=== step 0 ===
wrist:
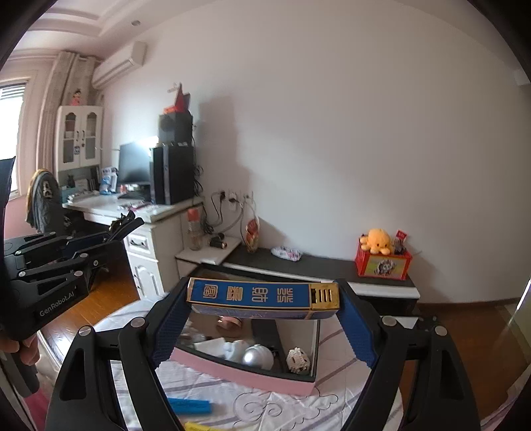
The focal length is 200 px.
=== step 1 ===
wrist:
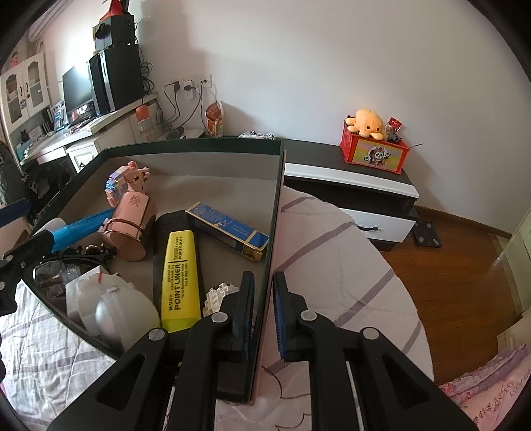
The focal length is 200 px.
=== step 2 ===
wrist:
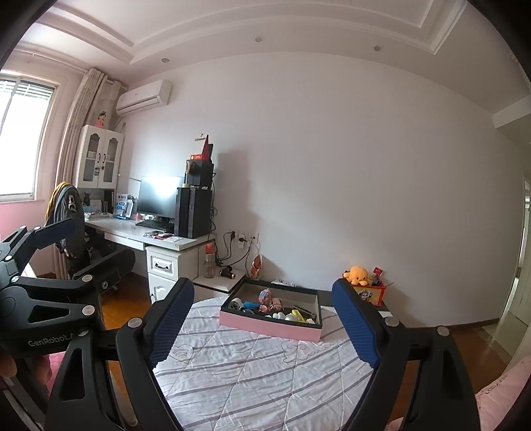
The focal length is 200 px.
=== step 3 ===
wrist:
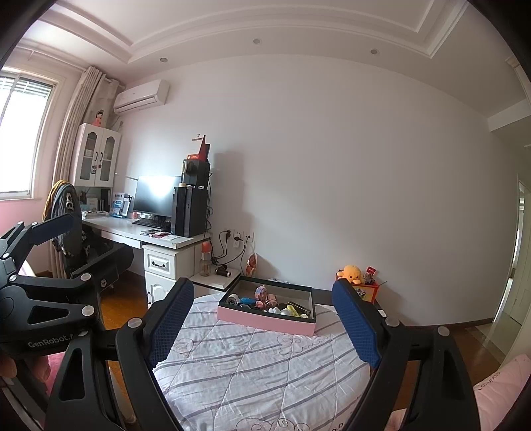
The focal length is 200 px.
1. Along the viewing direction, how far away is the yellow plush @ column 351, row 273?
53.2 in
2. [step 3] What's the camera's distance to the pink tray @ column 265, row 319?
20.5 in
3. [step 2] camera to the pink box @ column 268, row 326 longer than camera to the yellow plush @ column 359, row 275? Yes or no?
No
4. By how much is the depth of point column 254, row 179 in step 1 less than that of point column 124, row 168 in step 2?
67.0 in
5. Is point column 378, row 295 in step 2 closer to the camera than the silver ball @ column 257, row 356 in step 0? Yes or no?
No
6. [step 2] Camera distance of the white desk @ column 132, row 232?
54.7 in
